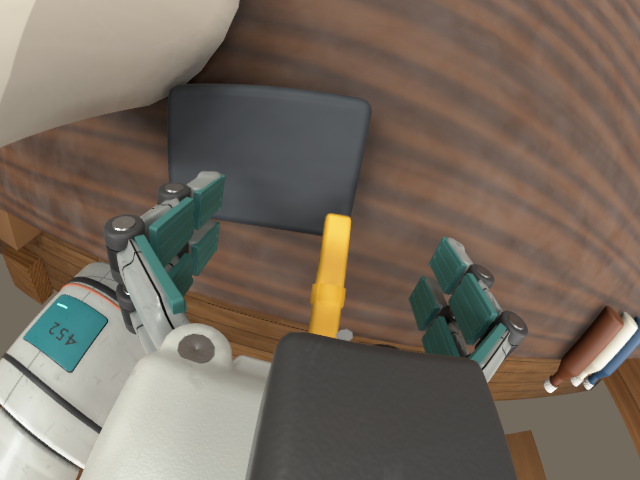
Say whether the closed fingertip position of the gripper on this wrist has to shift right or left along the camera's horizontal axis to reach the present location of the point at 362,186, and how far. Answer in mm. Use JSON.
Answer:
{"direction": "right", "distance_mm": 31}

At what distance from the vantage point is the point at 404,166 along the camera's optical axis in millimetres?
211

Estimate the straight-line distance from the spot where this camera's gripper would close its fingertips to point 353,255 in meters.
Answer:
0.110

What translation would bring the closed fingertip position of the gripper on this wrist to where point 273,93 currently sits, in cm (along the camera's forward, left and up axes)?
(0.1, 3.2, 9.1)

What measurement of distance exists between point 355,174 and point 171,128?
131 mm

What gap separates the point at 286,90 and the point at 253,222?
0.308 ft

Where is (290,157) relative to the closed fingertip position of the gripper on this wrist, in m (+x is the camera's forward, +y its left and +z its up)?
(0.020, 0.022, 0.054)

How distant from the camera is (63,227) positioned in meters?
0.265

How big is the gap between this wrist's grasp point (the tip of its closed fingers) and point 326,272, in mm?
18

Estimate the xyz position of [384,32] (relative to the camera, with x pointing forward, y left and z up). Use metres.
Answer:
(0.160, -0.047, 0.152)

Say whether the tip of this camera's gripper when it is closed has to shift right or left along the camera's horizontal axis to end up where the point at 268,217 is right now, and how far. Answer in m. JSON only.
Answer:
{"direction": "left", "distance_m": 0.040}

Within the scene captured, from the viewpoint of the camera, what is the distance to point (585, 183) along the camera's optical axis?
195mm

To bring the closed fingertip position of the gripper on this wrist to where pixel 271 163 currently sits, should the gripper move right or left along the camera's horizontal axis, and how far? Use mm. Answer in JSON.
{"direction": "left", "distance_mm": 35}

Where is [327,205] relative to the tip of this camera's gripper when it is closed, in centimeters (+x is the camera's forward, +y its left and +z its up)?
(3.5, -0.1, 2.5)

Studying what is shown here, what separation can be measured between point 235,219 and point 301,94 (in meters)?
0.098

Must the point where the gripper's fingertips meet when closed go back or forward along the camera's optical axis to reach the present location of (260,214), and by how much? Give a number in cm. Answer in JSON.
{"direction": "forward", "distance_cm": 4.1}

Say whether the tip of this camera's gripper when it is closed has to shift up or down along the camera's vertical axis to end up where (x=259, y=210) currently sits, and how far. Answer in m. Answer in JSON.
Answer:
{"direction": "up", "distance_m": 0.022}

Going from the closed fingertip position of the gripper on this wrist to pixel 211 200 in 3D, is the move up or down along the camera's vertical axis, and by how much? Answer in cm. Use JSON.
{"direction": "up", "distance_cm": 2.0}

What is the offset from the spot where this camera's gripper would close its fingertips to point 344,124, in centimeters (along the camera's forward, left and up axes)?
(0.8, -1.1, 7.2)

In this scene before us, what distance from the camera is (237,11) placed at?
0.155 meters
